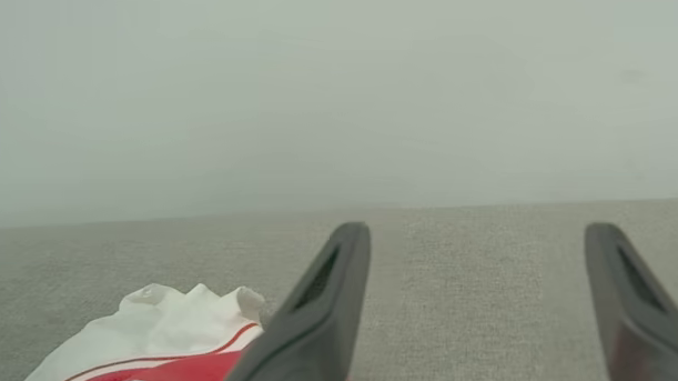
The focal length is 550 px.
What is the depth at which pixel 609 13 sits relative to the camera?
0.53 meters

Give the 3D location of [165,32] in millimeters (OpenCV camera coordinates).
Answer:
(-189, -178, 676)

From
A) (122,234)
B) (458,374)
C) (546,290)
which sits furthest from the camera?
(122,234)

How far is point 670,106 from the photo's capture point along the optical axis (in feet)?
1.80

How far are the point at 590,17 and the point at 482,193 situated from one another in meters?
0.24

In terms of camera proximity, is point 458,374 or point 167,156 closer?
point 458,374

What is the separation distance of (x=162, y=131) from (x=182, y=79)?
0.250 feet

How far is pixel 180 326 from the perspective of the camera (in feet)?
1.14

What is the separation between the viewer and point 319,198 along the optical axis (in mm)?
716

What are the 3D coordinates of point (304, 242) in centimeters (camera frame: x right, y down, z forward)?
(-2.6, 4.2, 45.7)

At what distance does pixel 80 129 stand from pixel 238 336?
1.775 feet

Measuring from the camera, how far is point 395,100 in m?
0.64

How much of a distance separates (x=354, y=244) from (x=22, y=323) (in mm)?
393

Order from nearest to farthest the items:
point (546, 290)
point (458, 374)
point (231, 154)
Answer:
point (458, 374), point (546, 290), point (231, 154)

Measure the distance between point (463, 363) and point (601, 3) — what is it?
429 millimetres

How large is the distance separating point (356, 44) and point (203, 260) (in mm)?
298

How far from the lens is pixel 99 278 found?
46.1 cm

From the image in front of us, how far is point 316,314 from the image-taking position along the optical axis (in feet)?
0.29

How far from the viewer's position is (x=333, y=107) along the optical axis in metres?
0.66

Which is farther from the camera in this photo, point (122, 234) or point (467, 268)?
point (122, 234)

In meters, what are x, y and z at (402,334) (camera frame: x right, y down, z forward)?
(0.037, 0.086, 0.323)

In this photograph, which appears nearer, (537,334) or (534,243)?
(537,334)

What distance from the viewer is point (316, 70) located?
2.118ft
